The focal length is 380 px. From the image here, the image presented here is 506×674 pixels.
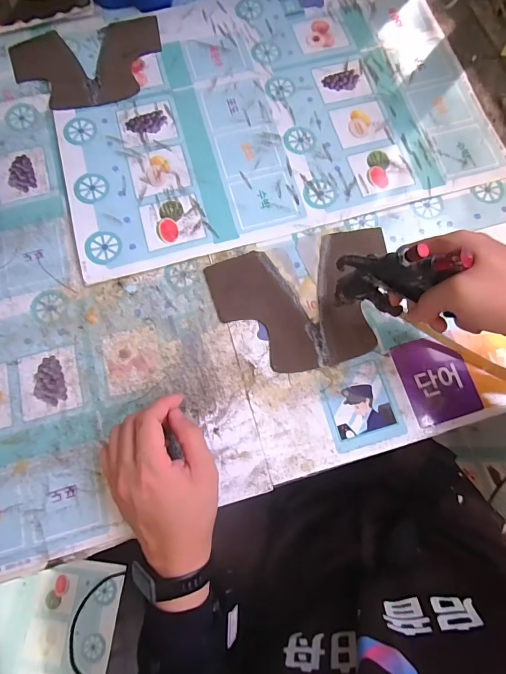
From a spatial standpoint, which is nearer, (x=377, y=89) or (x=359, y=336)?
(x=359, y=336)

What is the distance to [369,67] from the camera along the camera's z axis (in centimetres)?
49.0

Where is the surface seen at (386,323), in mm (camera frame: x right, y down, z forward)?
(145, -16, 410)

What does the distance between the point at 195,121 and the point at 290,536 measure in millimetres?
553

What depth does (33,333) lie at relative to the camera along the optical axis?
0.417 meters

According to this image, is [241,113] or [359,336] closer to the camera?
[359,336]

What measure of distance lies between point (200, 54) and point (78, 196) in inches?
10.23

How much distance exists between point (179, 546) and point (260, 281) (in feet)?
0.855

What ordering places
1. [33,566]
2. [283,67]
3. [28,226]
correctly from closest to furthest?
[33,566] → [28,226] → [283,67]

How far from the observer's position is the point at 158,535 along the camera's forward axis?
0.322 meters

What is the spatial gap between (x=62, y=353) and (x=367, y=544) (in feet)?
1.296

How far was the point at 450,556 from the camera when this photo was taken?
16.51 inches

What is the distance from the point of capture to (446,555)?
41.7 cm

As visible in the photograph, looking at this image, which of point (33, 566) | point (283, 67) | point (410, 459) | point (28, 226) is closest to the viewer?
point (33, 566)

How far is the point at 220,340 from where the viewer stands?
0.409 m

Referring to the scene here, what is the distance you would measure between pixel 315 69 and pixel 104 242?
1.168ft

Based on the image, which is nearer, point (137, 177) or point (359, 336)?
point (359, 336)

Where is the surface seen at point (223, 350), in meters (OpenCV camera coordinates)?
(-0.031, 0.014, 0.407)

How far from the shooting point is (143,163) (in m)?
0.458

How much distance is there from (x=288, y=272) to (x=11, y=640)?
78.1cm

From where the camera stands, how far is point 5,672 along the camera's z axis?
0.678m

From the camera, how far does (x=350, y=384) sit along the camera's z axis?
15.54 inches

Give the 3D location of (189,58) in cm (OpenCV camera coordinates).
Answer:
(-8.6, -37.5, 49.8)
